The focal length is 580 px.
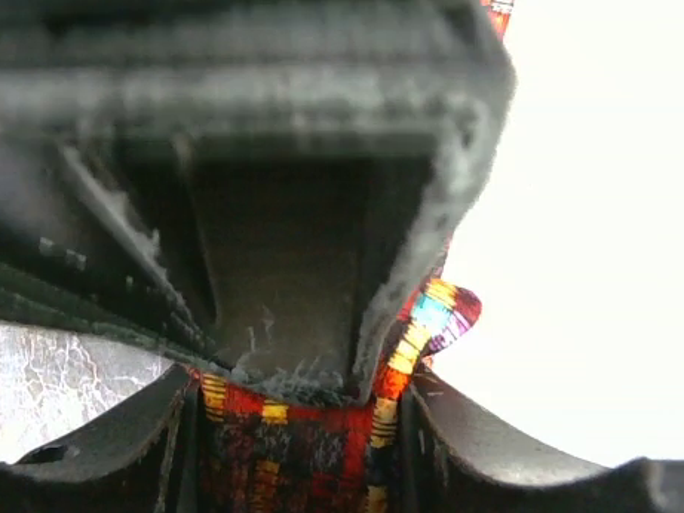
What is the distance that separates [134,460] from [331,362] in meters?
0.031

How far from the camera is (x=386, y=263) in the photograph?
6.0cm

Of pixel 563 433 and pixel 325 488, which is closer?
pixel 325 488

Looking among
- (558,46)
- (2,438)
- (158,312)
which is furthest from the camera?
(2,438)

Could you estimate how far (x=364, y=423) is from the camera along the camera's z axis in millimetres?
104

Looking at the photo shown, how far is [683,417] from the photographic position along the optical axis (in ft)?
0.562

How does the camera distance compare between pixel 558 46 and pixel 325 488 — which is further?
pixel 558 46

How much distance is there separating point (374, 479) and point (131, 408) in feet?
0.147

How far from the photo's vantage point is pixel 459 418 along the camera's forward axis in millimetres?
89

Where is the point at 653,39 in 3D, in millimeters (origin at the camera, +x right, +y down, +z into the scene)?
(71, -50, 137)

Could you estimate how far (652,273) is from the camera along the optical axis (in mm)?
156

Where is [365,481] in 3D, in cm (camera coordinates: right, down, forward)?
(0.4, 4.1, 10.5)

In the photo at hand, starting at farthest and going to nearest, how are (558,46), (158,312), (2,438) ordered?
(2,438) > (558,46) > (158,312)

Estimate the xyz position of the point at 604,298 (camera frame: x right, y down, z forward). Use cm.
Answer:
(6.9, 1.1, 15.7)

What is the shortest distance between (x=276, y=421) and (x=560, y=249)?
89 millimetres

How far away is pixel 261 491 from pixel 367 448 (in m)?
0.020

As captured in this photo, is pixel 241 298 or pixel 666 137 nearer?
pixel 241 298

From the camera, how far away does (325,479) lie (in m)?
0.104

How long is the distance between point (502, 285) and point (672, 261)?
45mm

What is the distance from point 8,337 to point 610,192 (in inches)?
6.32

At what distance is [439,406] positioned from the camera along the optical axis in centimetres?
9.4

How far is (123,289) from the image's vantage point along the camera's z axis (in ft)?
0.219

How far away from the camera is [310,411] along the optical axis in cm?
10.3
